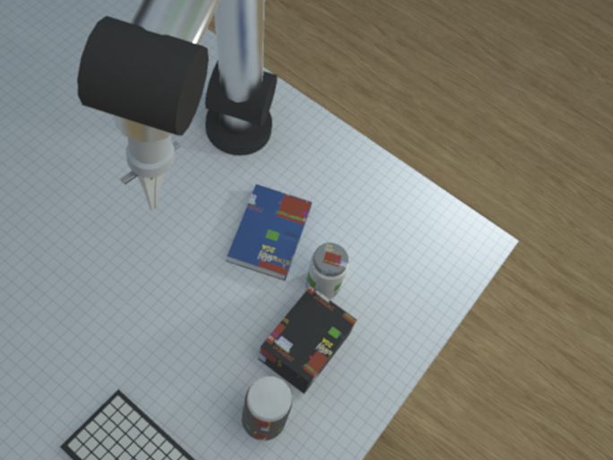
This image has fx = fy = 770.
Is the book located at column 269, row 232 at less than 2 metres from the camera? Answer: Yes.
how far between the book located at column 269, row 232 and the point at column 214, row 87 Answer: Around 0.30 metres.
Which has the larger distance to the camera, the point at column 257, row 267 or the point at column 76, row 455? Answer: My answer is the point at column 257, row 267.
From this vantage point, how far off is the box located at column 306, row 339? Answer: Close to 1.35 metres.
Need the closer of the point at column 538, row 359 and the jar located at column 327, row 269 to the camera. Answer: The jar located at column 327, row 269 is closer to the camera.
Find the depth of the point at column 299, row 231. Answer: I'd estimate 1.51 metres.
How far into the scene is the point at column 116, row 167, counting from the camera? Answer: The camera is 1.55 metres from the point at column 116, row 167.
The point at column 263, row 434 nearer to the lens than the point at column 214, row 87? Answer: Yes.
